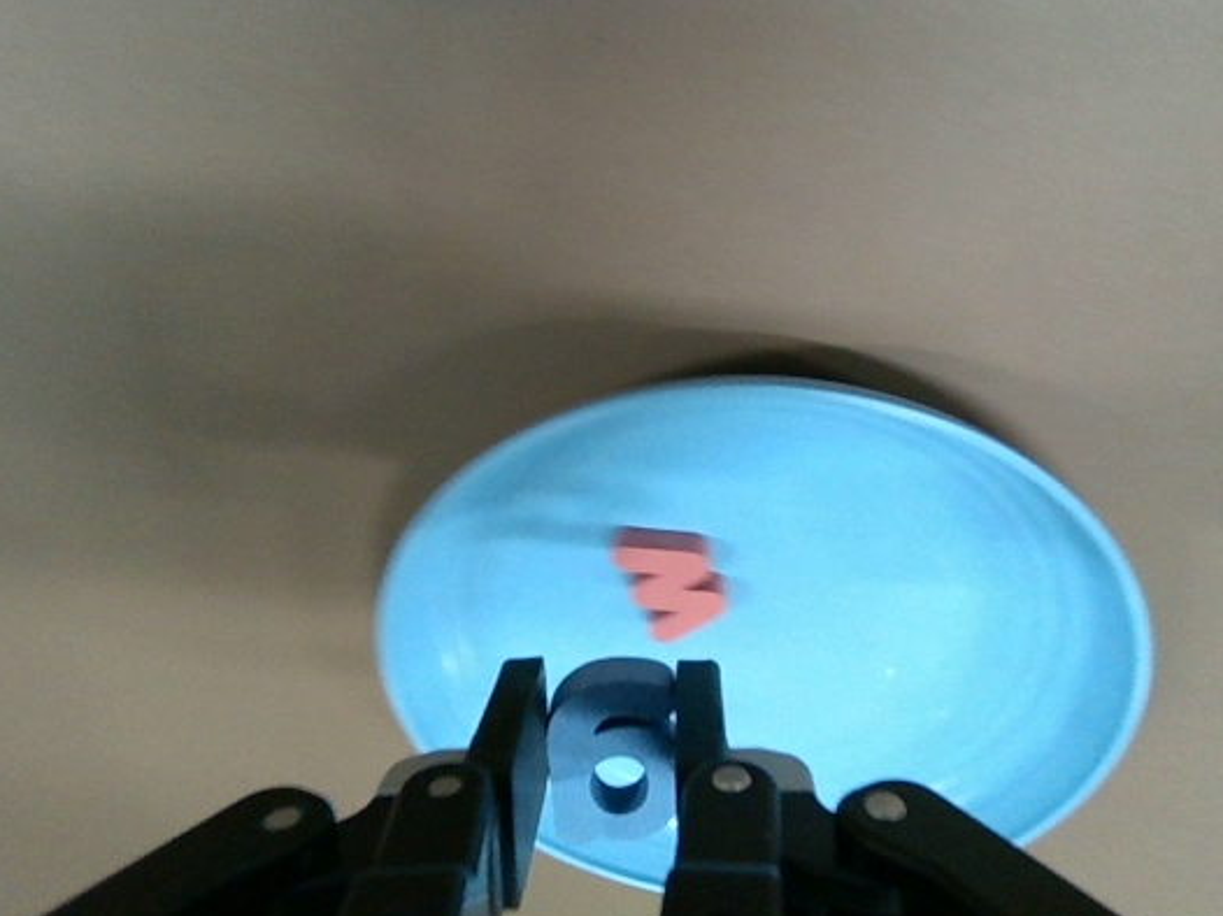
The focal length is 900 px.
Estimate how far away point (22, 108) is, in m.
0.19
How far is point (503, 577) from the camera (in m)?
0.24
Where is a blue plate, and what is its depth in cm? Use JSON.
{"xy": [914, 610], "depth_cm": 23.9}
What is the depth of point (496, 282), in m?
0.20
